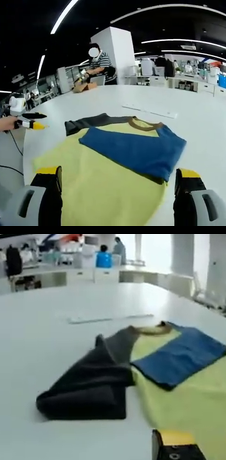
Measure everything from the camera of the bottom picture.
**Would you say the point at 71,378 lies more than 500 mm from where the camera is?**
No

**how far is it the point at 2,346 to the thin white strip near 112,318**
321 mm

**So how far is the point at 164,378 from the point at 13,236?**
6581 mm

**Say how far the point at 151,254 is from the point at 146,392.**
5740 mm

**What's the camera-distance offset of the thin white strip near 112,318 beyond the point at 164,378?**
236 mm

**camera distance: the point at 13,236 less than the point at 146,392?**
No

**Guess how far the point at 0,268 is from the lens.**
1706 mm

